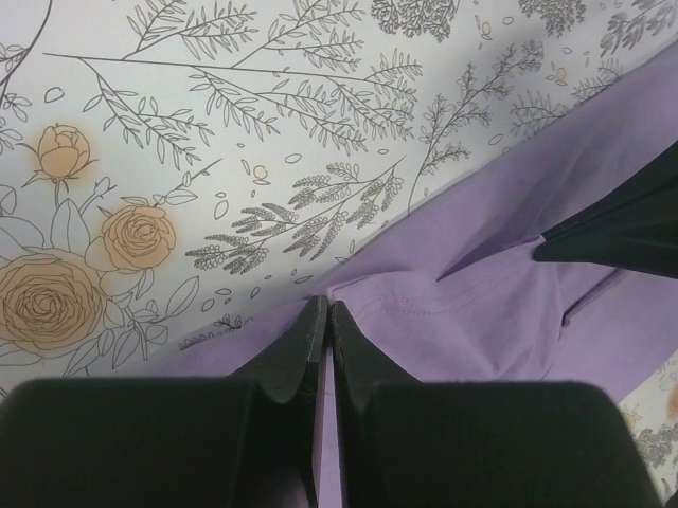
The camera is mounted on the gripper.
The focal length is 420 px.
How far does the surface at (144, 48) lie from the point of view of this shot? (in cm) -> 15.4
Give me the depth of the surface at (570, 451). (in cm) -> 3.0
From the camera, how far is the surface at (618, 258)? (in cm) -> 21.2
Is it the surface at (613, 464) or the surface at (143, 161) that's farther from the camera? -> surface at (143, 161)
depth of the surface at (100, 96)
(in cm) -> 15.1
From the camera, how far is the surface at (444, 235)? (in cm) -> 22.4
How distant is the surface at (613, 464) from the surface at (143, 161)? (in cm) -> 16.9
